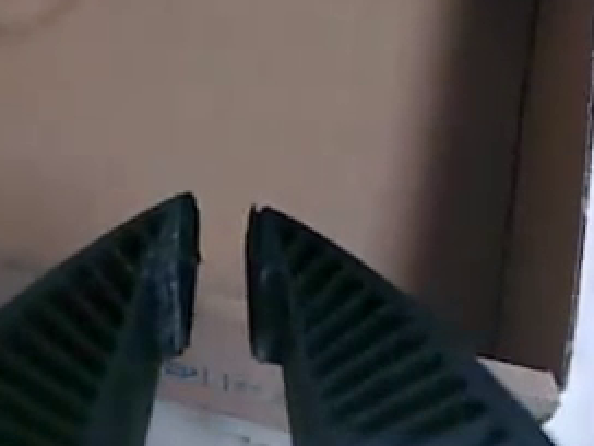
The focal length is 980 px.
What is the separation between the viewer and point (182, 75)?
0.260 meters

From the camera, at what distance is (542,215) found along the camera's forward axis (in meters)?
0.215

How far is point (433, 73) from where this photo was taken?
10.45 inches

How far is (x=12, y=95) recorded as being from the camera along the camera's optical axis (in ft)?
0.831

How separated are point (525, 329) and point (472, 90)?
0.080 m

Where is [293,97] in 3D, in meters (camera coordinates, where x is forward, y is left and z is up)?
(0.259, 0.001, 0.033)

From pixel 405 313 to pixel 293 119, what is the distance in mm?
148

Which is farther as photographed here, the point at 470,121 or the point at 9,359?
the point at 470,121

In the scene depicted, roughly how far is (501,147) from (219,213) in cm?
7.5

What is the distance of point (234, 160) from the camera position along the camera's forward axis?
24.8 centimetres

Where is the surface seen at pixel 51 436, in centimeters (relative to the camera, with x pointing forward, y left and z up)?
(9.4, 2.3, -2.0)

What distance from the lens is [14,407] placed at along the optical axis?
3.80 inches

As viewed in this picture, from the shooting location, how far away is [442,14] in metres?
0.276

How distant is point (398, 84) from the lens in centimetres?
26.3

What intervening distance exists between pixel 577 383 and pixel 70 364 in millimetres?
155

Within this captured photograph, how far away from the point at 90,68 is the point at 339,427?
0.603 ft

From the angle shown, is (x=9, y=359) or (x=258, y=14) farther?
(x=258, y=14)

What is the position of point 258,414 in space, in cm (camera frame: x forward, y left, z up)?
(21.3, 0.8, -4.0)

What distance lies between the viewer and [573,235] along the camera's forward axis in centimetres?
18.8

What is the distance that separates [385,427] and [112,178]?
0.160 metres
